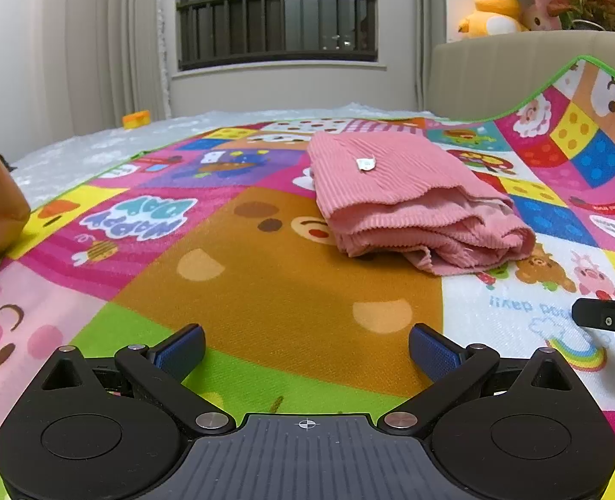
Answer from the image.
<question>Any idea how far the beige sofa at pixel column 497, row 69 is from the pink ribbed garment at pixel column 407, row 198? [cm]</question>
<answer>Close to 81 centimetres.</answer>
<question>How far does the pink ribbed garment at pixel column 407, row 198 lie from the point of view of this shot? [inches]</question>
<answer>The pink ribbed garment at pixel column 407, row 198 sits about 8 inches away.</answer>
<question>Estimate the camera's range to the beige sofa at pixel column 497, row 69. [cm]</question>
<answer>About 67 centimetres from the camera.</answer>
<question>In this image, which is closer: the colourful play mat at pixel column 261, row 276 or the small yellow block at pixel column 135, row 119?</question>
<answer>The colourful play mat is in front.</answer>
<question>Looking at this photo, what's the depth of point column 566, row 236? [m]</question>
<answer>0.24 metres or so.</answer>
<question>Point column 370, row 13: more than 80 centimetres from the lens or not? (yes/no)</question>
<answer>yes</answer>
